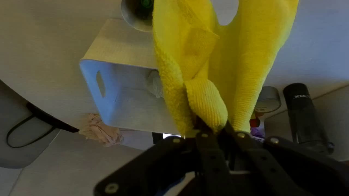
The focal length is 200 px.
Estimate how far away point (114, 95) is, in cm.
66.0
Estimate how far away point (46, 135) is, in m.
1.167
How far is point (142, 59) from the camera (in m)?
0.408
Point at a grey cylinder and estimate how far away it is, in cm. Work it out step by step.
Pixel: (268, 99)
Edges: (265, 113), (274, 87)
Size in pixels = √((274 - 265)² + (113 - 87)²) = 28 px
True size ≈ 9.6 cm
Depth = focal length × true size / size in pixels = 200 × 9.6 / 28 = 68.6 cm
